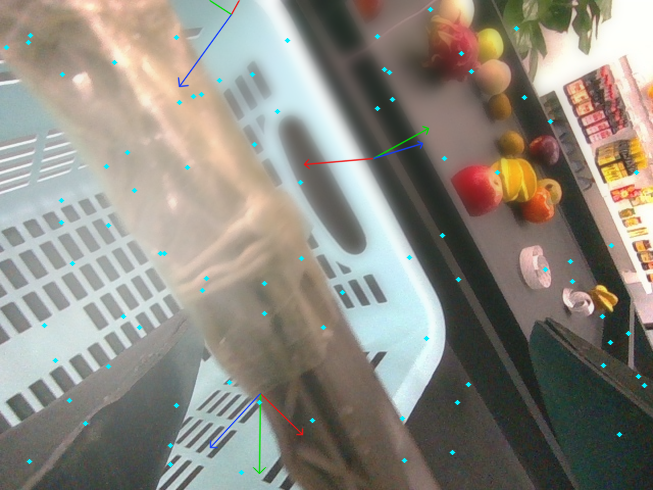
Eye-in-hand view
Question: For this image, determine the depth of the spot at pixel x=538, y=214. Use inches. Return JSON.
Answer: {"value_in": 39.1}

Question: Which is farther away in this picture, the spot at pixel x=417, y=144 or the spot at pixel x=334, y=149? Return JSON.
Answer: {"value": "spot at pixel x=417, y=144"}

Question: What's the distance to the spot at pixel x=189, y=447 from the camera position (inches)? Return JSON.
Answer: {"value_in": 11.2}

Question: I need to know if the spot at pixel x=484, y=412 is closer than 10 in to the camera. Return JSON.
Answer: {"value": false}

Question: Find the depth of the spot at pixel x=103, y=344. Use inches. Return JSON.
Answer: {"value_in": 12.2}

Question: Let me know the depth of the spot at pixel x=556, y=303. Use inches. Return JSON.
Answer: {"value_in": 41.0}

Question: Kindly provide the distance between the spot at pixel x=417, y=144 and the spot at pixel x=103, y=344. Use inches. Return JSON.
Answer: {"value_in": 19.5}

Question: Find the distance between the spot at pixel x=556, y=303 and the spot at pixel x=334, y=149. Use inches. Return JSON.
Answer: {"value_in": 39.1}

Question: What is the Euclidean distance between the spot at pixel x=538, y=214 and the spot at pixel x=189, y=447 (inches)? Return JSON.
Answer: {"value_in": 38.0}

